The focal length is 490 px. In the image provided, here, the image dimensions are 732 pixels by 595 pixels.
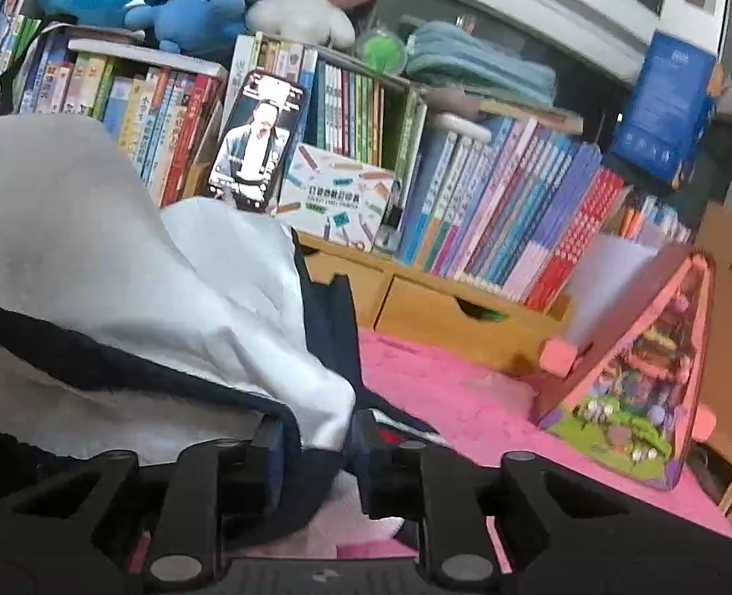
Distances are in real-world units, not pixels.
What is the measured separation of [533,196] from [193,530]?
625 mm

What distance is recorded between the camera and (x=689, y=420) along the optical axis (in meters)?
0.434

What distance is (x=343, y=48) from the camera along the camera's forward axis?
615mm

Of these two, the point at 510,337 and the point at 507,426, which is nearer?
the point at 507,426

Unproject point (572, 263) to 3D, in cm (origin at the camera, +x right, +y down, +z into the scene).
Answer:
(27.9, -4.6, 63.4)

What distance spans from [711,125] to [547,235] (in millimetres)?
366

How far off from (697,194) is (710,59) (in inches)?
7.70

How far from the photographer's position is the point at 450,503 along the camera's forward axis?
75 mm

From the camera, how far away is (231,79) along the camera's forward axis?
0.547 metres

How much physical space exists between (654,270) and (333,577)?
546 mm

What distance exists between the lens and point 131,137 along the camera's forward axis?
0.536 meters

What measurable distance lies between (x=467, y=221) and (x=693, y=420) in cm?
35.2

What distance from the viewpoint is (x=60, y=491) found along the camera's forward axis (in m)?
0.071

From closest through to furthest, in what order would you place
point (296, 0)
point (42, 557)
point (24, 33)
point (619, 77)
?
1. point (42, 557)
2. point (24, 33)
3. point (296, 0)
4. point (619, 77)

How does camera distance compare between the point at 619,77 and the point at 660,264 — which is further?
the point at 619,77

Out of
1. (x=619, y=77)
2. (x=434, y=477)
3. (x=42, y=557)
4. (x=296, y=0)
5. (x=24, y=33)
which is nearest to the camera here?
(x=42, y=557)

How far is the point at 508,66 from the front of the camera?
2.024 feet

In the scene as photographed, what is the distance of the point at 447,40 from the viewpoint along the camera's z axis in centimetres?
59.2

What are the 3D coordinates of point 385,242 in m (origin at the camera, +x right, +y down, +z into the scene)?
(0.024, -0.066, 0.601)

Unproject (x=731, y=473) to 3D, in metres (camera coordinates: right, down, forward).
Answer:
(0.444, 0.205, 0.452)

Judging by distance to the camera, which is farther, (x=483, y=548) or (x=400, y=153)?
(x=400, y=153)

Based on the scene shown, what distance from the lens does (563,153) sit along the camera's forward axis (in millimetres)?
604

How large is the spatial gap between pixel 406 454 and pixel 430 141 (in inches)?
21.29
